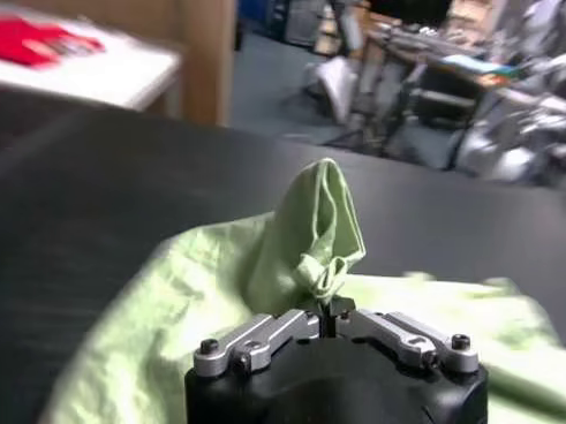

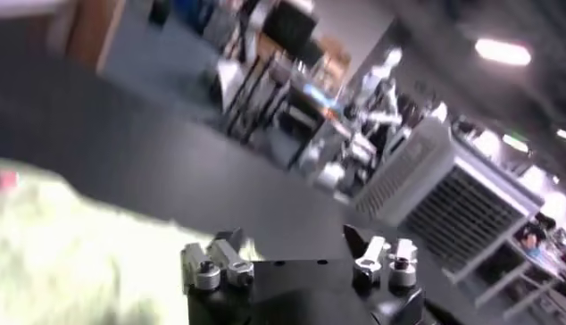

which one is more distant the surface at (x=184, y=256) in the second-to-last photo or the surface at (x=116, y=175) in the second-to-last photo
That would be the surface at (x=116, y=175) in the second-to-last photo.

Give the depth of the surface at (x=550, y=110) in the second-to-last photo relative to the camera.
The depth is 1.44m.

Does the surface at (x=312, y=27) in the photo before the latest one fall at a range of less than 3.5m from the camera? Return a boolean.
False

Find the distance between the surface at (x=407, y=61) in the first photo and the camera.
Estimated at 2.12m.

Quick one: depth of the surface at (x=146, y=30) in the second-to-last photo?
That's 1.31m.

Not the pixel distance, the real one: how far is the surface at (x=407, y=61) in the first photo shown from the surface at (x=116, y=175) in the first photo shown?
2.06m

